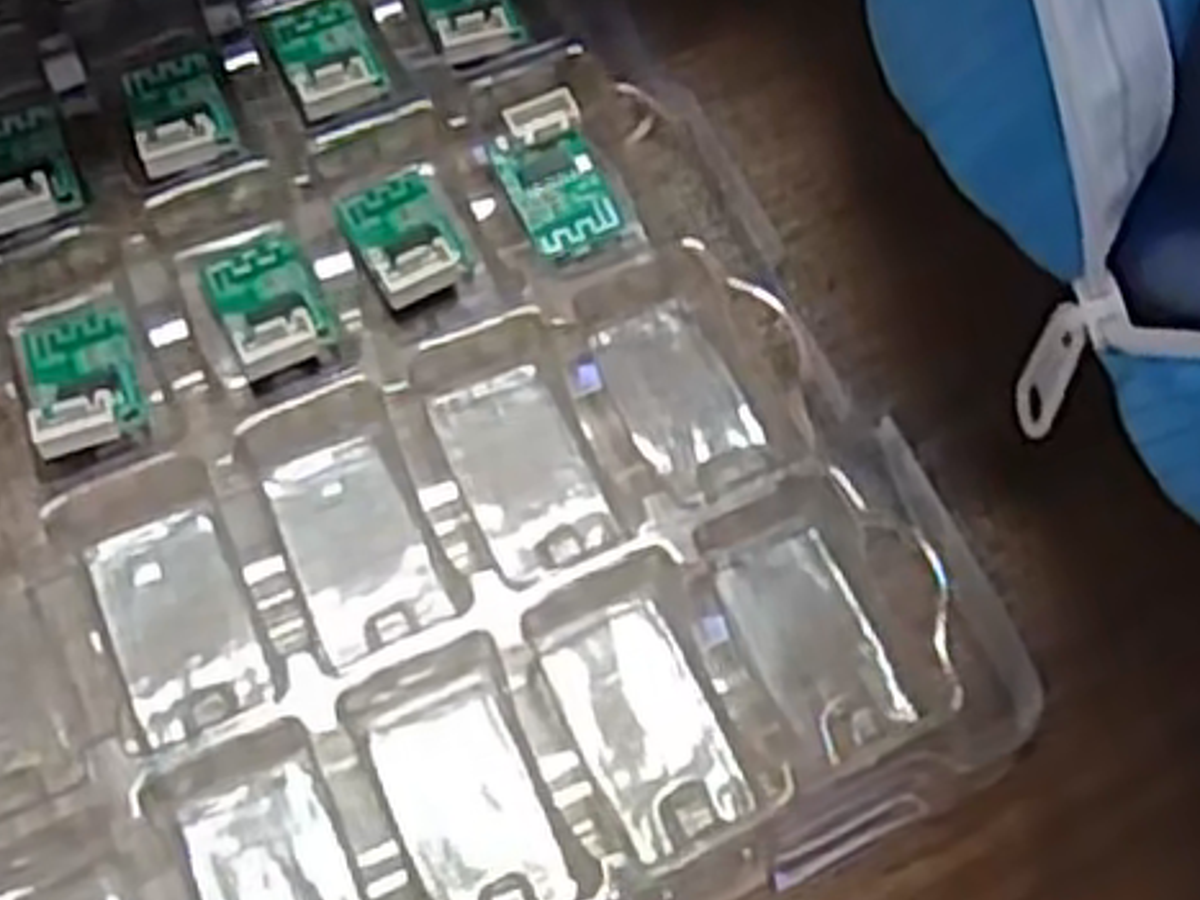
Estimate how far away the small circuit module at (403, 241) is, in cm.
28.7
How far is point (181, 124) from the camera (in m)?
0.29
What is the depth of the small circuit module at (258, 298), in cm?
28.1
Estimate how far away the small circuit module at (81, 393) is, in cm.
27.1
